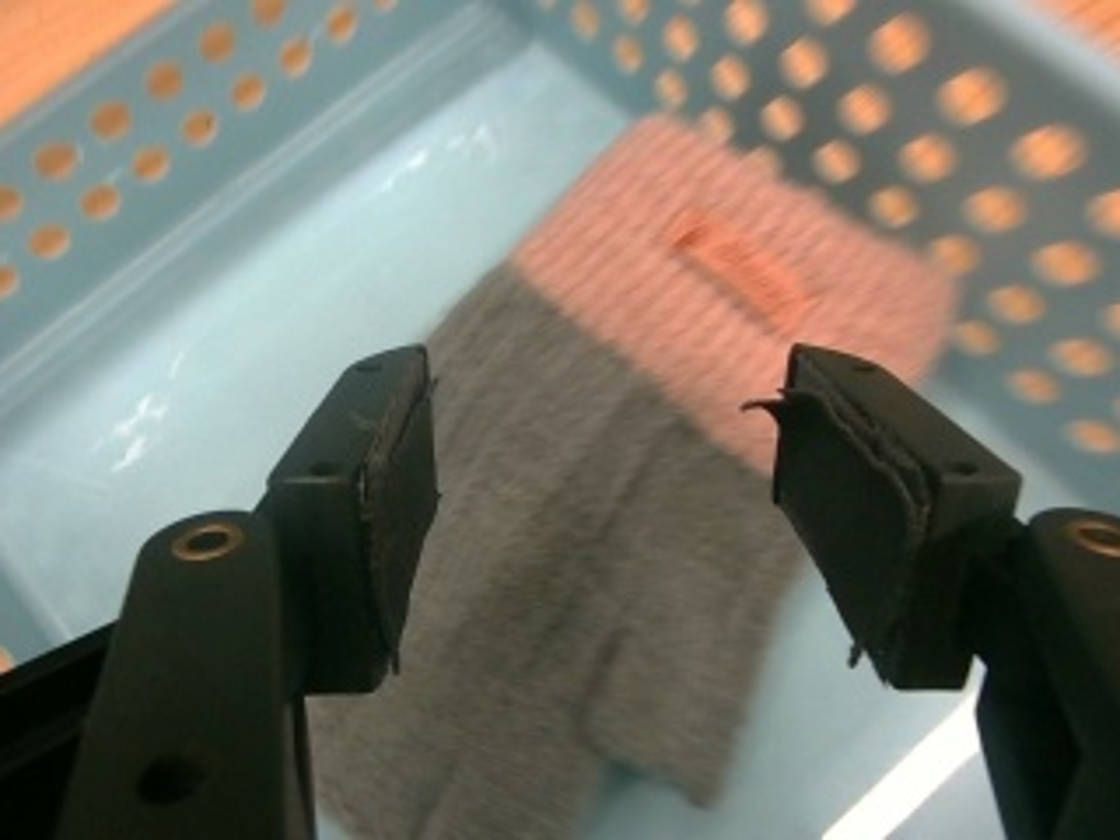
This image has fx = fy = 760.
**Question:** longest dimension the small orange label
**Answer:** about 1.2 inches

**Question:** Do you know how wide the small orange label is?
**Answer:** about 0.5 inches

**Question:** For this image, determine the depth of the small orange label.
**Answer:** about 5.9 inches

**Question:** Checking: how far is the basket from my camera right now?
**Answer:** about 7.7 inches

